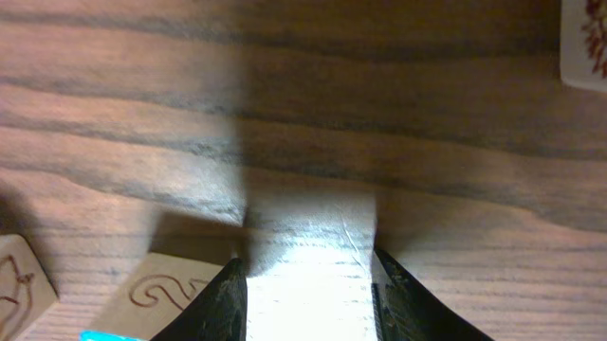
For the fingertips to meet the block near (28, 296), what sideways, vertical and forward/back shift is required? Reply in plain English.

Go 8.9 centimetres left, 0.9 centimetres down and 0.1 centimetres forward.

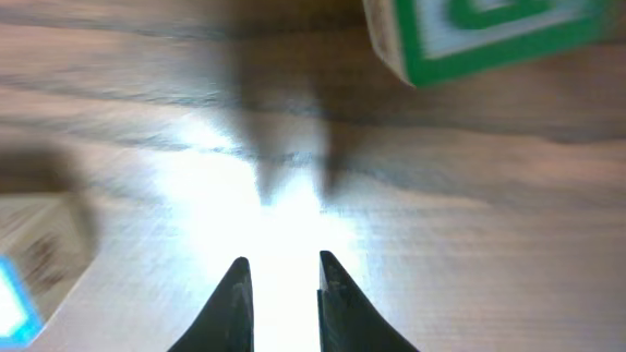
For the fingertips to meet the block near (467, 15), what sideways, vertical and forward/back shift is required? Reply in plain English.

Go 2.8 centimetres right, 6.8 centimetres up and 1.7 centimetres back.

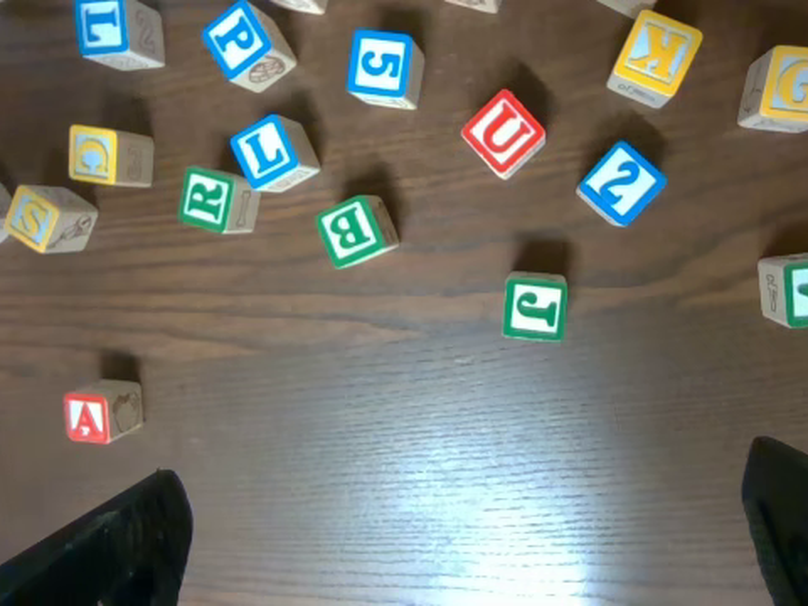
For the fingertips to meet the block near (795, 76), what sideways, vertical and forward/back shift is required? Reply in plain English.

Go 15.1 centimetres right, 6.2 centimetres up and 18.5 centimetres forward.

